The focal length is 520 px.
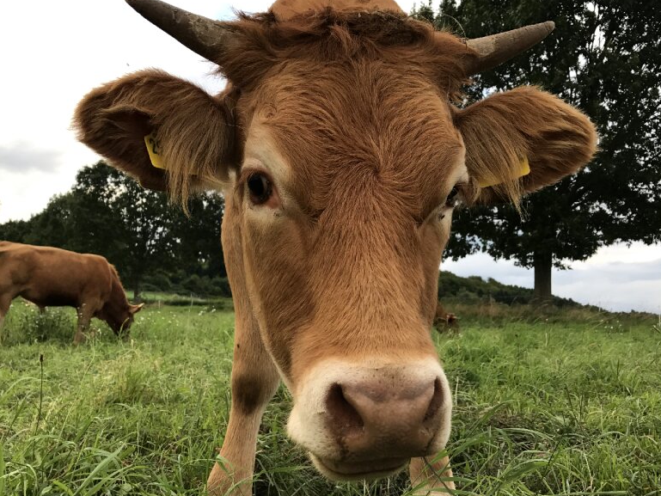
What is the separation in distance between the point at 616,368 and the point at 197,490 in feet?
12.2

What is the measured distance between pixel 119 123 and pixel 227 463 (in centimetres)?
163

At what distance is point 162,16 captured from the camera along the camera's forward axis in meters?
2.18

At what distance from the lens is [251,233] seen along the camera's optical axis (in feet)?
6.87

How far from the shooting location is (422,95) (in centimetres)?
208

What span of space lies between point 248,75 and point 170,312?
48.5 ft

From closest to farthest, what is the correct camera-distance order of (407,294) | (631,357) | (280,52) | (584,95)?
(407,294) < (280,52) < (631,357) < (584,95)

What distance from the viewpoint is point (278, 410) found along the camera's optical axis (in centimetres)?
363

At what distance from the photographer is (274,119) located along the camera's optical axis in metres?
1.99

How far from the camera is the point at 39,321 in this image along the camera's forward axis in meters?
9.11

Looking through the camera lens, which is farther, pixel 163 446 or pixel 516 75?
pixel 516 75

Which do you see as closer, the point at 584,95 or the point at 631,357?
the point at 631,357

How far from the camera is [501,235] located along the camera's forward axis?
53.0ft

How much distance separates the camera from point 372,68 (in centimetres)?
207

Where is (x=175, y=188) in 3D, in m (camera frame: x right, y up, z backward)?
(-0.75, 0.29, -2.56)

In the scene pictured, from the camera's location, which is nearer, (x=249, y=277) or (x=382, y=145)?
(x=382, y=145)

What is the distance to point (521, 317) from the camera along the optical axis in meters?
12.9

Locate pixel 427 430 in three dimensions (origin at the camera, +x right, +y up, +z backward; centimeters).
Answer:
(27, -50, -141)

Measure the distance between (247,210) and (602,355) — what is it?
15.1 ft

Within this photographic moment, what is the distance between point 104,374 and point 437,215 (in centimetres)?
357

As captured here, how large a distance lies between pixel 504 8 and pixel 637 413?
15.2 metres

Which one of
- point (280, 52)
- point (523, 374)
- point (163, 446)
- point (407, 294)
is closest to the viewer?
point (407, 294)

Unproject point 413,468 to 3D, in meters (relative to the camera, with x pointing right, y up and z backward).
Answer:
(0.42, -1.12, -2.60)
